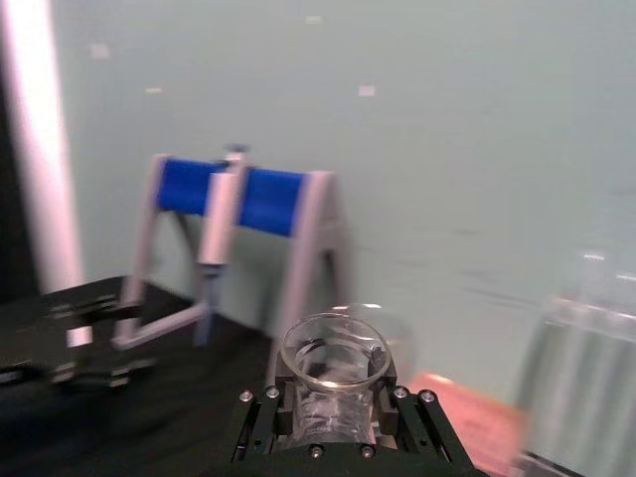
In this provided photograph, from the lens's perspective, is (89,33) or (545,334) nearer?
(545,334)

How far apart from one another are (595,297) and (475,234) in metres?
0.117

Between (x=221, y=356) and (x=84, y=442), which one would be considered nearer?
(x=84, y=442)

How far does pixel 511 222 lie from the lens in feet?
1.245

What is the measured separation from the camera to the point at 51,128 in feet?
3.021

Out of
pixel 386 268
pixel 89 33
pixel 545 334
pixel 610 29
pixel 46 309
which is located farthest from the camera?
pixel 89 33

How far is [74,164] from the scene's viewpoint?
954 millimetres

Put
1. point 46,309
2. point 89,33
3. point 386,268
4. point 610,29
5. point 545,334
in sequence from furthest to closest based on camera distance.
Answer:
1. point 89,33
2. point 46,309
3. point 386,268
4. point 545,334
5. point 610,29

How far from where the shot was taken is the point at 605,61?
1.029ft

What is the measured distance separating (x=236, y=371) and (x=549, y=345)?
371 millimetres

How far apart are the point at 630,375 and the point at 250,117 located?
524mm

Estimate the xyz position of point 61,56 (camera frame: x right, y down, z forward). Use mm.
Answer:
(-583, -418, 887)

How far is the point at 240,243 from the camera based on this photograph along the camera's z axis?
63.0cm

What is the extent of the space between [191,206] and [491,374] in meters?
0.408

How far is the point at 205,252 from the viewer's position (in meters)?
0.442

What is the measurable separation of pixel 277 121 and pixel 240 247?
21.1 cm

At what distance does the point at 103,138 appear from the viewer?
0.836 metres

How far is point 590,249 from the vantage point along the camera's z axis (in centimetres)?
34.3

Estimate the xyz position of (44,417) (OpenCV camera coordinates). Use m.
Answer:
(-0.296, 0.196, 0.423)

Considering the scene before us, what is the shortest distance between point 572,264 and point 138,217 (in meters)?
0.758

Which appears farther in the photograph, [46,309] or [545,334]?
[46,309]

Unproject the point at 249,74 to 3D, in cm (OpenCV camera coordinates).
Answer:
(-9.3, -23.2, 55.0)

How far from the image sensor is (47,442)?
39.1 centimetres
